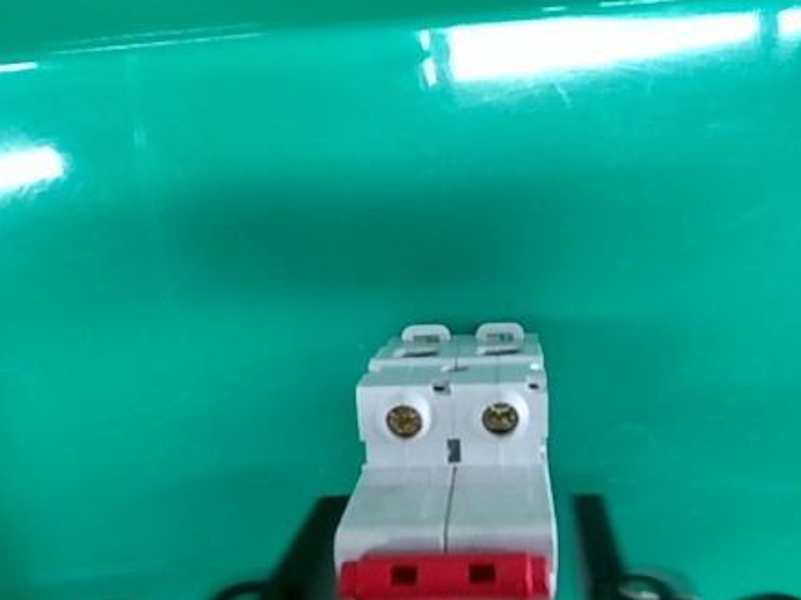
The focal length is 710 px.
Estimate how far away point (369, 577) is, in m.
0.111
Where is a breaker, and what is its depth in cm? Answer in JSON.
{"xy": [447, 544], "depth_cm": 11.3}
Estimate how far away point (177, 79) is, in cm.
16.0
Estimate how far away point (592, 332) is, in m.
0.170
